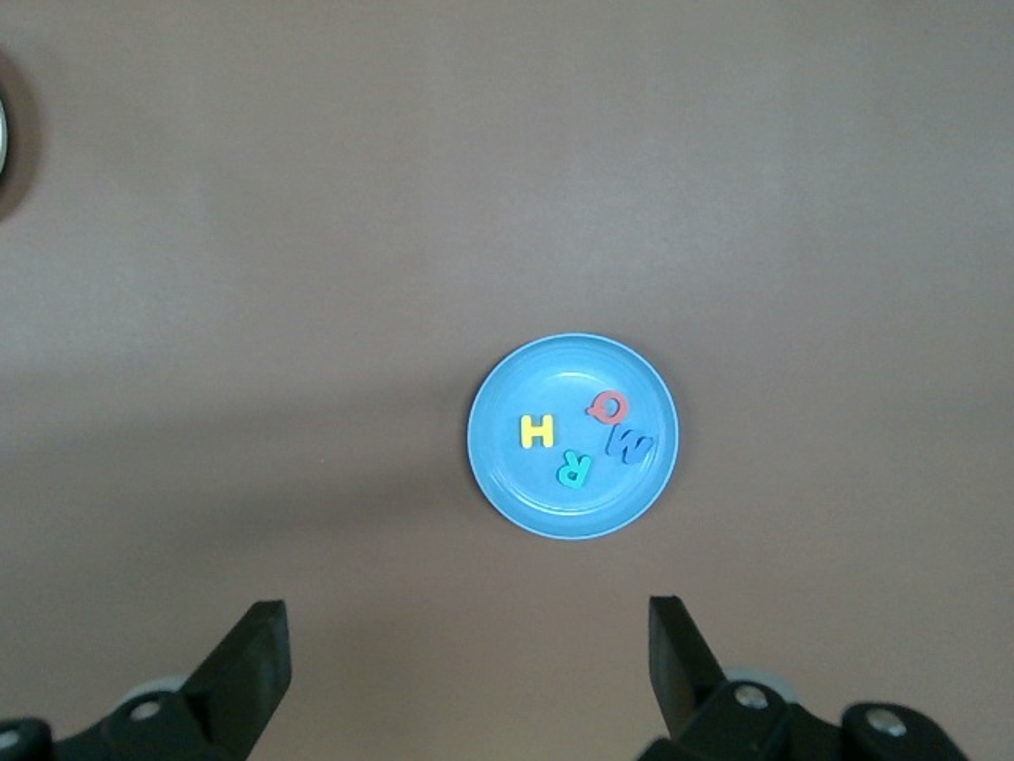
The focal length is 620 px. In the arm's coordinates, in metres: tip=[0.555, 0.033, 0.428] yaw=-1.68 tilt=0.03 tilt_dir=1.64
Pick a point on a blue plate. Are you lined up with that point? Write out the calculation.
Blue plate: at (572, 420)
Going straight down, the gripper lands at: (508, 391)
Error right in the image ≈ 0.060 m
Error up in the image ≈ -0.029 m
Image right, in the arm's axes = (cos(yaw), sin(yaw)) = (cos(-1.68), sin(-1.68)) = (-0.109, -0.994)
Image up, in the arm's axes = (-sin(yaw), cos(yaw)) = (0.994, -0.109)
Move = error right * image right + error up * image up = 0.060 * (-0.109, -0.994) + (-0.029) * (0.994, -0.109) = (-0.035, -0.056) m
Goal = tip + move = (0.555, 0.033) + (-0.035, -0.056) = (0.520, -0.023) m
Distance to move = sqrt((-0.035)^2 + (-0.056)^2) = 0.066 m
Lined up (within 0.02 m)? 0.066 >= 0.02, so no
